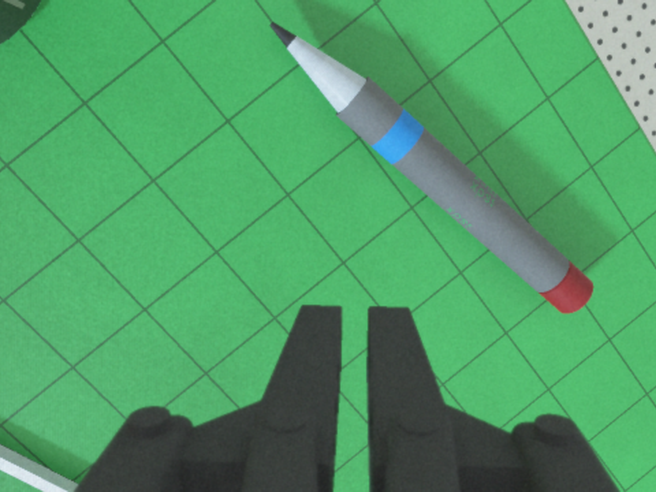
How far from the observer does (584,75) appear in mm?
207

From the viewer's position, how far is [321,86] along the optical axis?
0.187 m

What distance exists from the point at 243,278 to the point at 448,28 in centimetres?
10.2

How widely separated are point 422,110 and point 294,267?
0.214 ft

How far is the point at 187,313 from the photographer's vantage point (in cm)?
20.6

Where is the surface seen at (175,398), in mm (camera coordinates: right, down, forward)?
(-50, 50, 212)

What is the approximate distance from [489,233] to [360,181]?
0.146 feet

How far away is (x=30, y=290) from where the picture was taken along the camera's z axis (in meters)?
0.198

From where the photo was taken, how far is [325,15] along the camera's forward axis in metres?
0.193

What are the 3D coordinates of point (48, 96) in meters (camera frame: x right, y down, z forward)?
(-0.080, -0.043, 0.188)

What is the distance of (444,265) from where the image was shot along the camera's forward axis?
0.704ft

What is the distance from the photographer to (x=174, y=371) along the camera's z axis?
210 millimetres

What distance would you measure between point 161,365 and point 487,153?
4.99 inches

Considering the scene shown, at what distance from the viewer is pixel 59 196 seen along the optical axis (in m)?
0.194
